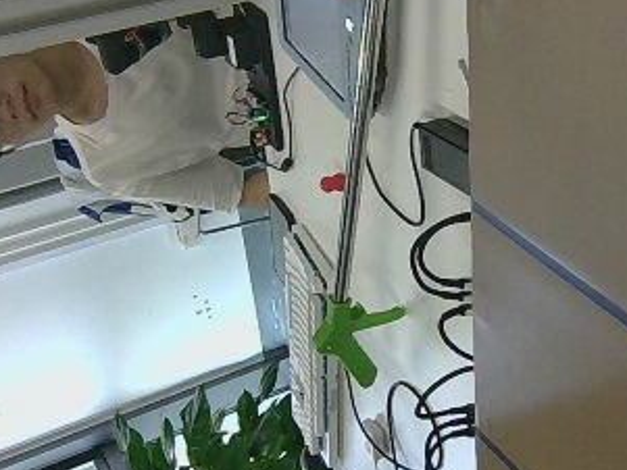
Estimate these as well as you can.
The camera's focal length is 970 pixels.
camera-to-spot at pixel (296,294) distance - 4.6 ft
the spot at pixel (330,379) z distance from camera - 4.7 ft
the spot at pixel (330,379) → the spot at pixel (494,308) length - 2.3 ft
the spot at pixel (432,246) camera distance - 3.1 ft
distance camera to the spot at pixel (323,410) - 4.9 ft
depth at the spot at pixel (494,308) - 2.5 ft
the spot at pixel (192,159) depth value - 5.7 ft
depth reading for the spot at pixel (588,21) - 1.8 ft
